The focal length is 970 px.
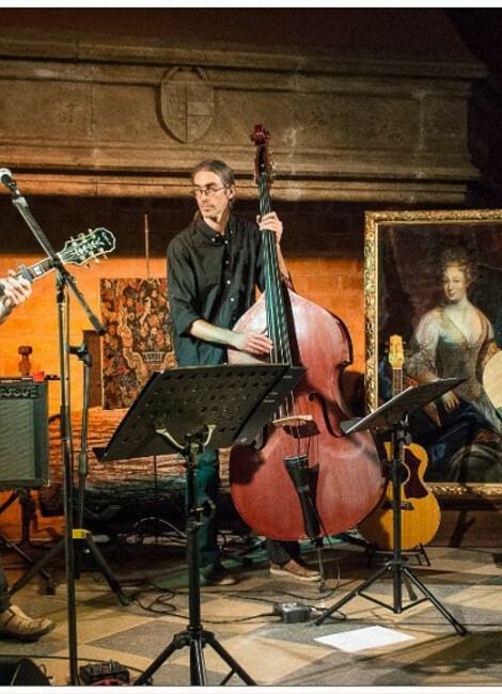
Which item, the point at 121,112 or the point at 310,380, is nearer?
the point at 310,380

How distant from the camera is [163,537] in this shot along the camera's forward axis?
20.3 ft

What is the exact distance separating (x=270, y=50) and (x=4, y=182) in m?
3.34

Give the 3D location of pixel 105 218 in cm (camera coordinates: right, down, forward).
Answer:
(-97, -86, 648)

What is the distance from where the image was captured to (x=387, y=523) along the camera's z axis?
510cm

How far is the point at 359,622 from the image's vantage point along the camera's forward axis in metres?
4.12

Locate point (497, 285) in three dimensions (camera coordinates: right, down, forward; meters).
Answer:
(1.42, -0.35, 5.61)

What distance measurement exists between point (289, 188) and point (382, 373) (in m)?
1.58

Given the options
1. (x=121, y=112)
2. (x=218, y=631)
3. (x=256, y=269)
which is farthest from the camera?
(x=121, y=112)

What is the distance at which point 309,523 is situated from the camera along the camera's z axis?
4309mm

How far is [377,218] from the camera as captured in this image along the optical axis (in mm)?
5652

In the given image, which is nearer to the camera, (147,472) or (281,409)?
(281,409)

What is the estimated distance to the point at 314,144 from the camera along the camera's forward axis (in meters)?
6.47

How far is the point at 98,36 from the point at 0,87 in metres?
0.69

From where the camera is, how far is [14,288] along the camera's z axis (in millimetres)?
4098

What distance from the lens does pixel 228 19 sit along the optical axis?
21.1ft

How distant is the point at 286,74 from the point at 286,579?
3.30m

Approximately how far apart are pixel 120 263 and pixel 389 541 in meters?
2.64

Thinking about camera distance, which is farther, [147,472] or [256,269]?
[147,472]

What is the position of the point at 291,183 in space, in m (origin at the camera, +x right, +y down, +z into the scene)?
(0.27, -1.09, 6.48)

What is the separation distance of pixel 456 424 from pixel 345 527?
152cm

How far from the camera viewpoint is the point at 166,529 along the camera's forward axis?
6.34 meters

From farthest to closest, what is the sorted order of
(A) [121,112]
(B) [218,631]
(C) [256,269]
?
(A) [121,112], (C) [256,269], (B) [218,631]
